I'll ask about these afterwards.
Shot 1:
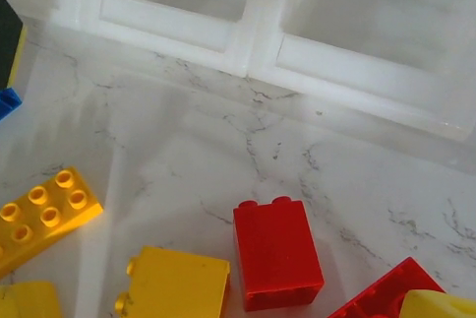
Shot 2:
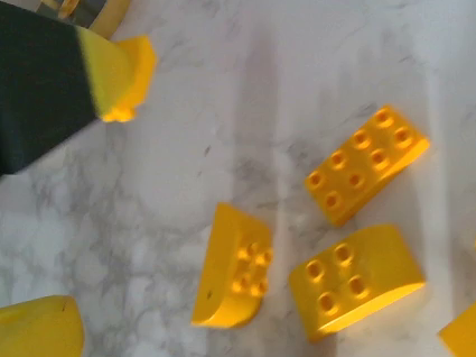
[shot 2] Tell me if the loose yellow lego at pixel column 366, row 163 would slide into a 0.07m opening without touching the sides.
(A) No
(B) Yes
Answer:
(B) Yes
